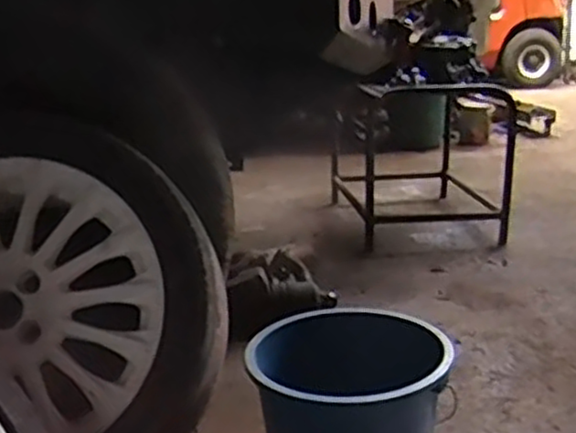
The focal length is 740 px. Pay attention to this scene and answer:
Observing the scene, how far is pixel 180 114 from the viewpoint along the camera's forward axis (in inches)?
54.94

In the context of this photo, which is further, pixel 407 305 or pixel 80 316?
pixel 407 305

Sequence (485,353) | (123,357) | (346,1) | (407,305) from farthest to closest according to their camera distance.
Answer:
(407,305), (485,353), (346,1), (123,357)

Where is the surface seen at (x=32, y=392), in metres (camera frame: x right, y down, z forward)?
(-0.355, 0.245, 1.033)

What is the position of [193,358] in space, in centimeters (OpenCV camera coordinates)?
(-14.2, 21.3, 110.7)

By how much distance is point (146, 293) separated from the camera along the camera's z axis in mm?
1067

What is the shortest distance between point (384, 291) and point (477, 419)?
0.735 m

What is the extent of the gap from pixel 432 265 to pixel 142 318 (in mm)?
1454

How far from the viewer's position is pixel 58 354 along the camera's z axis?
1.035 meters

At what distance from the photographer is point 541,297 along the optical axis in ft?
6.683

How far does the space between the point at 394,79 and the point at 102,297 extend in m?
1.584

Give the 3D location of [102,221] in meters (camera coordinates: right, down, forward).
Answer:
(-0.279, 0.009, 1.127)

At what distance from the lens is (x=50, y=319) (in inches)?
41.58

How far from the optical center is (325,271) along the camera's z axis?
2237 mm

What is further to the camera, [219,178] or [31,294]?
[219,178]

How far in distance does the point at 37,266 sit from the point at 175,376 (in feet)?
0.842

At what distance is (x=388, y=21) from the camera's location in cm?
176.6

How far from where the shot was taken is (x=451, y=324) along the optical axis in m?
1.906

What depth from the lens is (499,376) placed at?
1568 millimetres

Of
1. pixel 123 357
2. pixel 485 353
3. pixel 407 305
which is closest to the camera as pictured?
pixel 123 357

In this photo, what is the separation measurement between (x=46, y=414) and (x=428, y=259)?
1609mm

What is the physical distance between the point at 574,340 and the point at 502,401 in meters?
0.405

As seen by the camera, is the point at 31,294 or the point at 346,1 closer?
the point at 31,294
